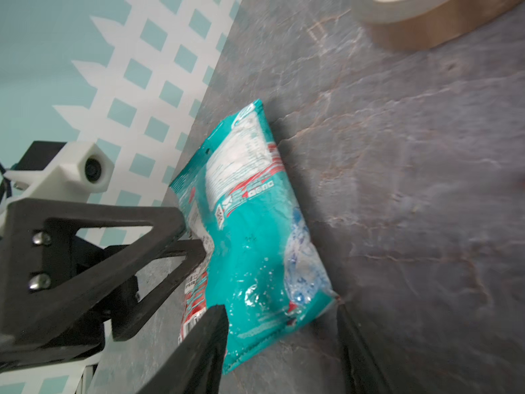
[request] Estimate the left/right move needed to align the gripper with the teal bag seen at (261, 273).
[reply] left: 1.1 cm
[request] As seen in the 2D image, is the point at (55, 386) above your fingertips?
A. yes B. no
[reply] B.
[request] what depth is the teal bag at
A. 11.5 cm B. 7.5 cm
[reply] A.
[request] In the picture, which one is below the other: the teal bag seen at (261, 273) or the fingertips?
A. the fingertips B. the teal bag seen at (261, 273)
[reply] A.
